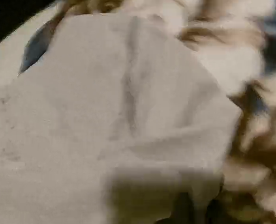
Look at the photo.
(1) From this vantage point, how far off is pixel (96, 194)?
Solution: 17.1 centimeters
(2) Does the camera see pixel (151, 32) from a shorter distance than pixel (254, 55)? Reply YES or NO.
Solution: NO
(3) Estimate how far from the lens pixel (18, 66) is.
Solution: 24.6 centimeters
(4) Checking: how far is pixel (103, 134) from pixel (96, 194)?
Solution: 4.5 centimeters
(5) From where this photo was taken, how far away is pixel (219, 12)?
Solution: 16.1 centimeters
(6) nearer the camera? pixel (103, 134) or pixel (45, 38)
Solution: pixel (103, 134)
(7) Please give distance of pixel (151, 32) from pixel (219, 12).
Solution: 5.1 centimeters
